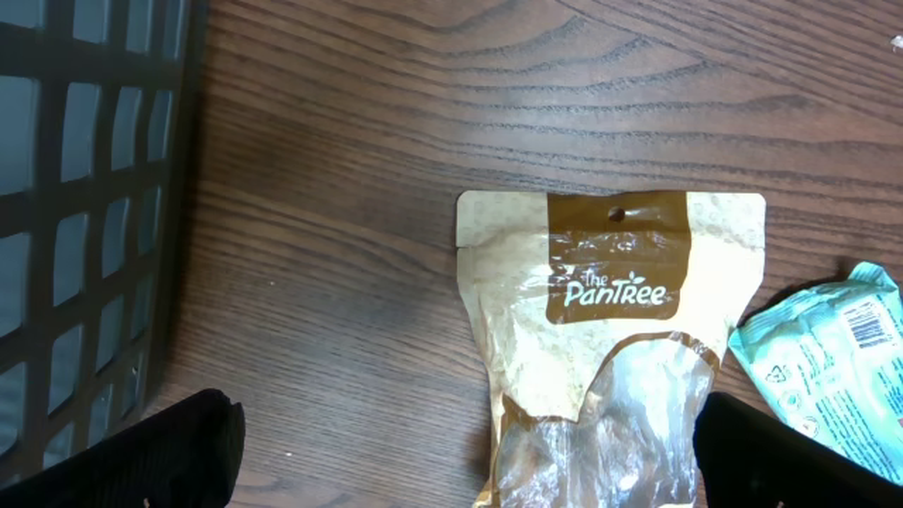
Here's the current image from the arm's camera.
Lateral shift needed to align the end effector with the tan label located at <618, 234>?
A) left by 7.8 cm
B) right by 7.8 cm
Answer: B)
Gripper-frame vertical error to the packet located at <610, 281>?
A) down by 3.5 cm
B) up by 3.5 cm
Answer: A)
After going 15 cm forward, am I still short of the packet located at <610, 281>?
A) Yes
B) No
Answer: B)
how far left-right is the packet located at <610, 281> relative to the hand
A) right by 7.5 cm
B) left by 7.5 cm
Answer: A)
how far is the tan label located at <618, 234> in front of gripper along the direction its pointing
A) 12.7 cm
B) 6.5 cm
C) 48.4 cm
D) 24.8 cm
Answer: A)
